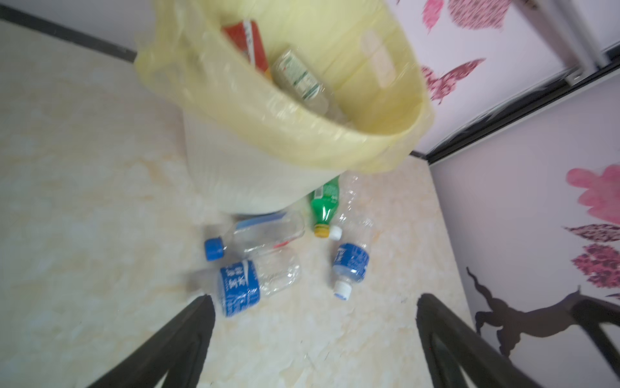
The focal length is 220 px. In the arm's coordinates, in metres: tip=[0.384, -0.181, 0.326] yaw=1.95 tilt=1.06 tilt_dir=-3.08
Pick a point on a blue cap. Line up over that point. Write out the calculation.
Blue cap: at (214, 244)
Going straight down, the gripper lands at: (212, 315)
Error right in the picture ≈ -0.022 m
Error up in the picture ≈ 0.084 m
Picture right, in the arm's axes = (cos(yaw), sin(yaw)) = (cos(1.95), sin(1.95)) = (-0.370, 0.929)
Picture up, in the arm's axes = (-sin(yaw), cos(yaw)) = (-0.929, -0.370)
Move = error right × picture right + error up × picture up = -0.022 × (-0.370, 0.929) + 0.084 × (-0.929, -0.370) = (-0.070, -0.052) m
New position = tip + move = (0.384, -0.181) + (-0.070, -0.052) = (0.314, -0.233) m
Distance to move = √((-0.070)² + (-0.052)²) = 0.087 m
Lined up before the move (within 0.02 m)? 0.087 ≥ 0.02, so no
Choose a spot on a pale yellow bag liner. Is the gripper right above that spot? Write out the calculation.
Pale yellow bag liner: at (192, 66)
Going straight down, the gripper lands at: (212, 315)
Error right in the picture ≈ -0.078 m
Error up in the picture ≈ 0.129 m
Picture right, in the arm's axes = (cos(yaw), sin(yaw)) = (cos(1.95), sin(1.95)) = (-0.370, 0.929)
Picture up, in the arm's axes = (-sin(yaw), cos(yaw)) = (-0.929, -0.370)
Move = error right × picture right + error up × picture up = -0.078 × (-0.370, 0.929) + 0.129 × (-0.929, -0.370) = (-0.091, -0.120) m
New position = tip + move = (0.384, -0.181) + (-0.091, -0.120) = (0.293, -0.301) m
Distance to move = √((-0.091)² + (-0.120)²) = 0.151 m
Lined up (within 0.02 m)? 0.151 ≥ 0.02, so no
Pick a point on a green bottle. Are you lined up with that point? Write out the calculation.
Green bottle: at (324, 202)
Going straight down, the gripper lands at: (212, 315)
Error right in the picture ≈ 0.161 m
Error up in the picture ≈ 0.183 m
Picture right, in the arm's axes = (cos(yaw), sin(yaw)) = (cos(1.95), sin(1.95)) = (-0.370, 0.929)
Picture up, in the arm's axes = (-sin(yaw), cos(yaw)) = (-0.929, -0.370)
Move = error right × picture right + error up × picture up = 0.161 × (-0.370, 0.929) + 0.183 × (-0.929, -0.370) = (-0.230, 0.082) m
New position = tip + move = (0.384, -0.181) + (-0.230, 0.082) = (0.154, -0.099) m
Distance to move = √((-0.230)² + 0.082²) = 0.244 m
Lined up (within 0.02 m)? 0.244 ≥ 0.02, so no
